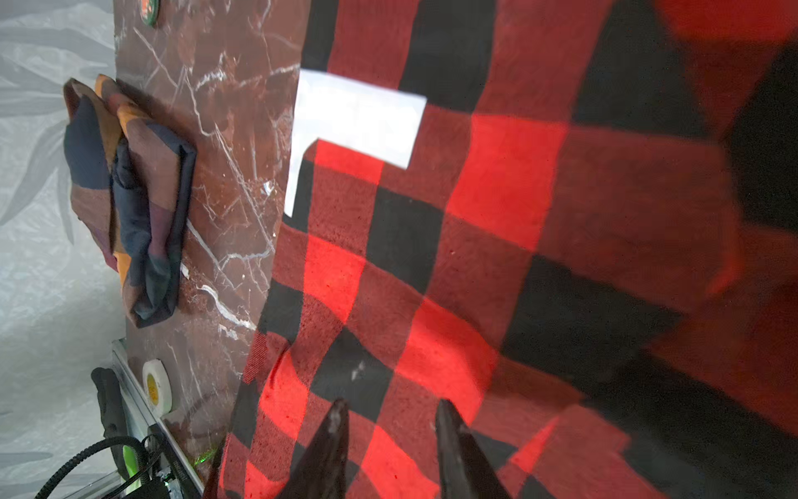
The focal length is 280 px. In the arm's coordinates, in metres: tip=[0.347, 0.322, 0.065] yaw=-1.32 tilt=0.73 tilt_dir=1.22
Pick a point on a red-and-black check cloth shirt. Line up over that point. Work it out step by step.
Red-and-black check cloth shirt: pixel (555, 277)
Going straight down, the gripper lands at: (433, 369)
Offset right in the picture ≈ 0.045 m
Offset up in the picture ≈ 0.042 m
Picture right, in the arm's axes = (cos(yaw), sin(yaw)) = (cos(-1.32), sin(-1.32)) = (0.248, -0.969)
Picture up, in the arm's axes = (-sin(yaw), cos(yaw)) = (0.969, 0.248)
Move = offset right × picture right + offset up × picture up = 0.045 × (0.248, -0.969) + 0.042 × (0.969, 0.248) = (0.052, -0.033) m
New position = tip + move = (0.347, 0.322) + (0.052, -0.033) = (0.399, 0.289) m
Distance to move = √(0.052² + (-0.033)²) = 0.062 m
Lined up to begin with (within 0.02 m)? 0.062 ≥ 0.02, so no
